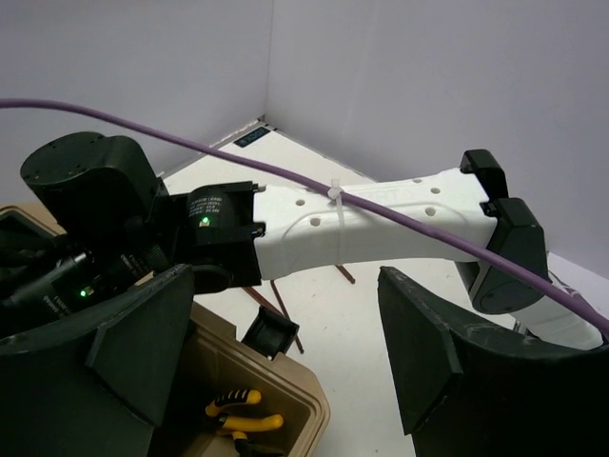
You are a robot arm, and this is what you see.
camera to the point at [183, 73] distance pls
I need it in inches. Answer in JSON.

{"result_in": 28.6}

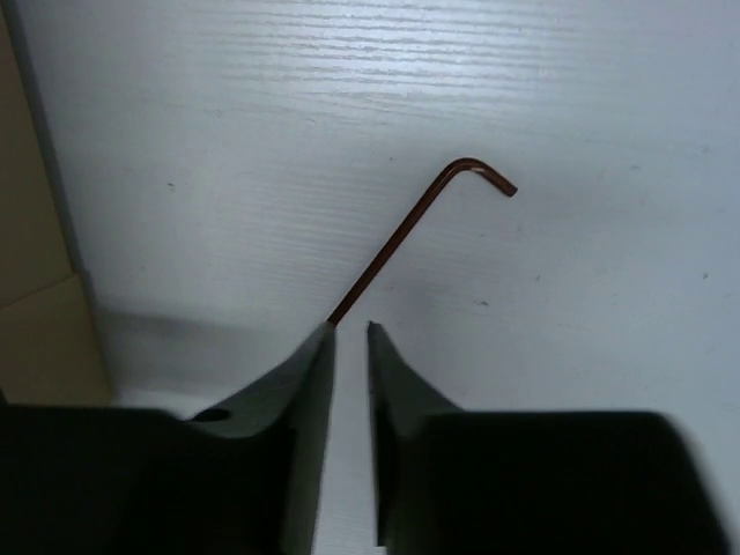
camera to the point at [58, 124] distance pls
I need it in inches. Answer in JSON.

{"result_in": 9.2}

